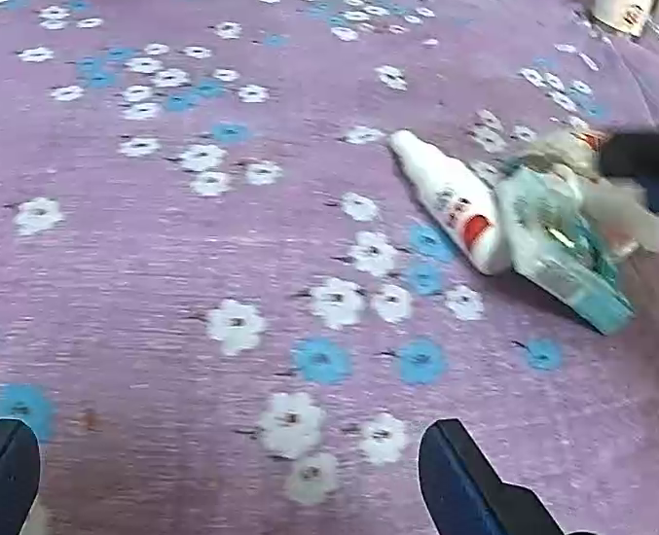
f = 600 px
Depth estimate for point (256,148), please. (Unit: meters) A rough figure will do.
0.32

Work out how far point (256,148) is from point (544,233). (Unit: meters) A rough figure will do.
0.16

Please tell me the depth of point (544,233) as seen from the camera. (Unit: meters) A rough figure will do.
0.24

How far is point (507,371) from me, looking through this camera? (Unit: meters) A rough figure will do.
0.24

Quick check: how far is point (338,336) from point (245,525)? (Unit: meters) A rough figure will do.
0.09

